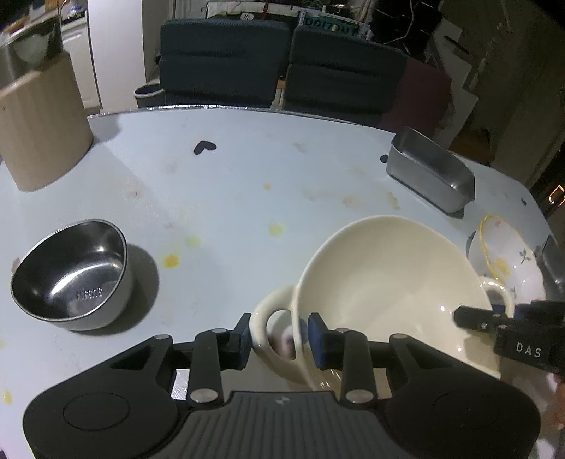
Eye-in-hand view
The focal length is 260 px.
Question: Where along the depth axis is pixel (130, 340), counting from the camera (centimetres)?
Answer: 17.2

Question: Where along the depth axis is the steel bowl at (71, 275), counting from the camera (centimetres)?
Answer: 17.7

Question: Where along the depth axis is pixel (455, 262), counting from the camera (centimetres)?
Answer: 19.7

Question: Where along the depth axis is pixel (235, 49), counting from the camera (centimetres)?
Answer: 53.8

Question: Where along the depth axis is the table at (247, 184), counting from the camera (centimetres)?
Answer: 27.4

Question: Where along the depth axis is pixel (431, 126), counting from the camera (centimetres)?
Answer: 163.5

